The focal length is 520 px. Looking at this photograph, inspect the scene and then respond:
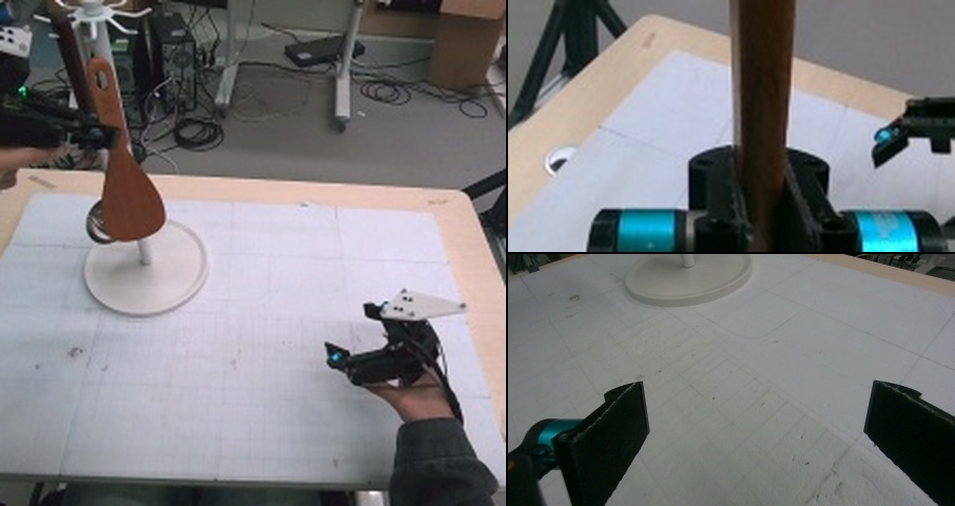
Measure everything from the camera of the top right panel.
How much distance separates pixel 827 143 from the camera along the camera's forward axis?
63.2 centimetres

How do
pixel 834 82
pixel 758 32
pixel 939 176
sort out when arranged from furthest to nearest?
pixel 834 82 > pixel 939 176 > pixel 758 32

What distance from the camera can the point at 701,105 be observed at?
65.3 centimetres

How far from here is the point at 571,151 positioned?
1.879 ft

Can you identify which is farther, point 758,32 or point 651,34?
point 651,34

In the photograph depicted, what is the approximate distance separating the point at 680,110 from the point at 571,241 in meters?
0.23

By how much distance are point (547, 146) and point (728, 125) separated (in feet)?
0.70

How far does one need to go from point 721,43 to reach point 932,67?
148.1cm

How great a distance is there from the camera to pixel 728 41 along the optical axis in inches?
31.74

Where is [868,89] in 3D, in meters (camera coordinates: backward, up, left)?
(-0.766, 0.052, -0.197)

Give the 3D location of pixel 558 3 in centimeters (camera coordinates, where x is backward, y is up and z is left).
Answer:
(-149.9, 35.3, 50.1)

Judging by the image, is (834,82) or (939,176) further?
(834,82)

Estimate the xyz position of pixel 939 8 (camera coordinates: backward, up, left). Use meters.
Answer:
(-2.454, 0.532, -0.946)

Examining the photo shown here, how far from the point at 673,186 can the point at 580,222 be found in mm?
105

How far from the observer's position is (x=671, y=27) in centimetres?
81.8

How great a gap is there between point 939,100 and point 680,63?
357 millimetres

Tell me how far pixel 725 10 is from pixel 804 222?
2.15 meters

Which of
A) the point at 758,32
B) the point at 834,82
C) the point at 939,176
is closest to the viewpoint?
the point at 758,32

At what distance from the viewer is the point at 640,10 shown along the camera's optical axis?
6.867 feet

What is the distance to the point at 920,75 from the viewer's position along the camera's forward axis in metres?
2.00

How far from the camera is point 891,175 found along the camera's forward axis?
23.89 inches

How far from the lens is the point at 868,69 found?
1.97 m
